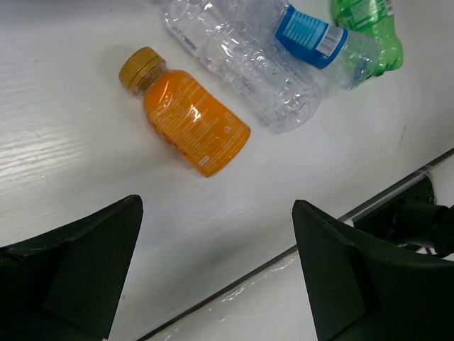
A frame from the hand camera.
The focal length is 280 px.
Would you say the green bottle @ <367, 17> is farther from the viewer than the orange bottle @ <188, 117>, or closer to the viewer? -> farther
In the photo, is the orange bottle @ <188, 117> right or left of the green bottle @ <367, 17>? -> left
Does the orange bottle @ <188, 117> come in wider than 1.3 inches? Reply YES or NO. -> YES
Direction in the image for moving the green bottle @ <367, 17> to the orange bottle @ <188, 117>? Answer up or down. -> down
